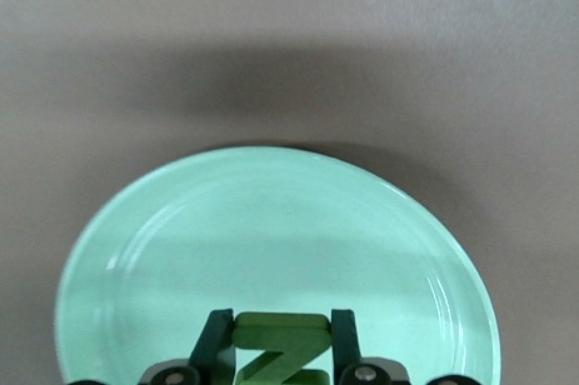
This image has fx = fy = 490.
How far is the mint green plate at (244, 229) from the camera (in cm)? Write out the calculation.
Real size ≈ 17.5 cm
Opposite edges: (63, 271), (474, 268)
Size in the image = √((474 - 63)² + (271 - 268)²) = 411 px
Depth = focal length · real size / size in the image = 490 · 17.5 / 411 = 20.9 cm
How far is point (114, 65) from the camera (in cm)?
21.4
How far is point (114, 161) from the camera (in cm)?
22.6
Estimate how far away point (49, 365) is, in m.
0.259
